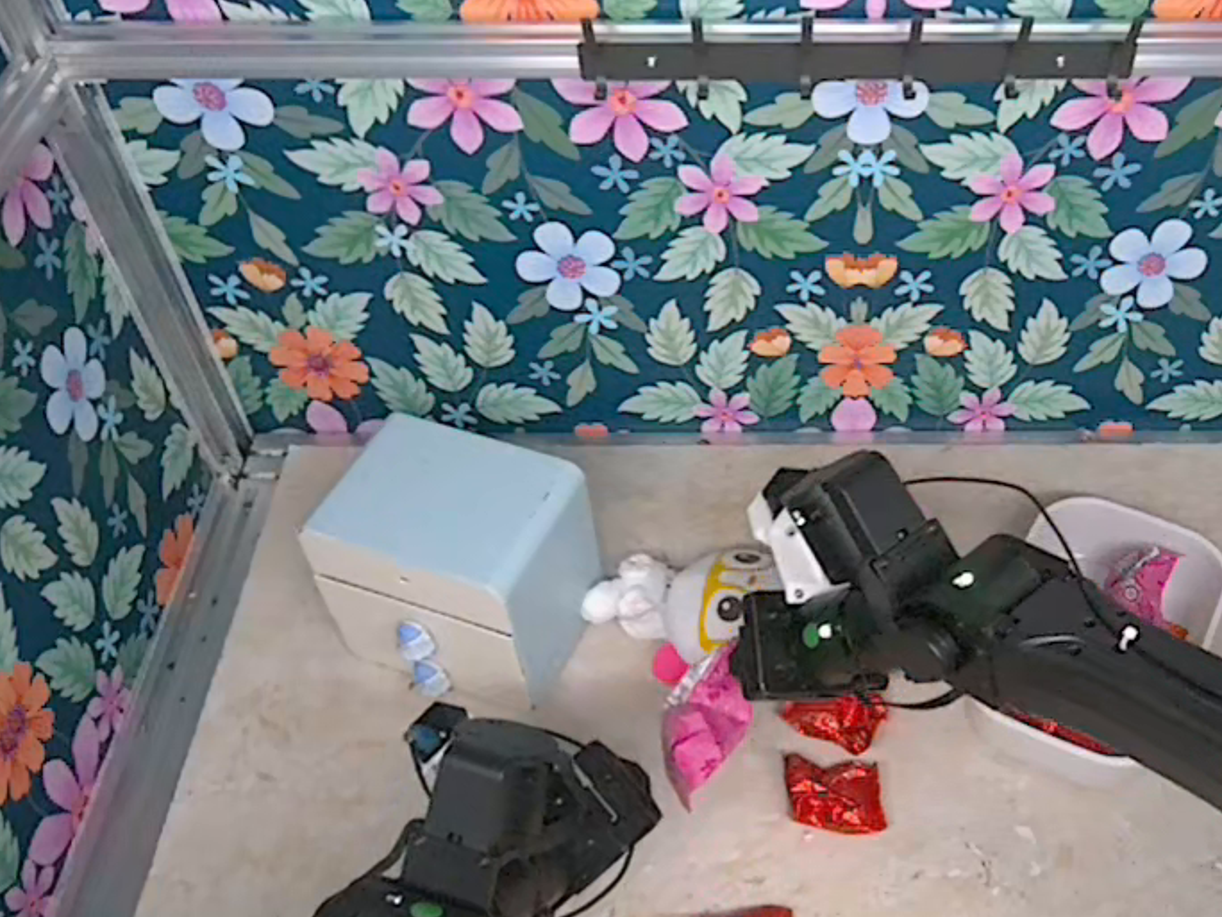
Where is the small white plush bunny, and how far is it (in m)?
(631, 596), 1.057 m
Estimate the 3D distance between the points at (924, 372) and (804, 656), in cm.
48.7
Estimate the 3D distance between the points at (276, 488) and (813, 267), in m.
0.531
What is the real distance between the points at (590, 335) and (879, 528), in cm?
54.9
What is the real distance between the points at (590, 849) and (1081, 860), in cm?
37.9
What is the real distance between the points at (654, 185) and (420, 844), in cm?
59.8
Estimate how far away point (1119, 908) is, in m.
0.935
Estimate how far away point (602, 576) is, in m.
1.077
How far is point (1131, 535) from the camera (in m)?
1.083
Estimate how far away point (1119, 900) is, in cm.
93.8
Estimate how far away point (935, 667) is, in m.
0.660
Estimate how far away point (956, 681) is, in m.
0.676
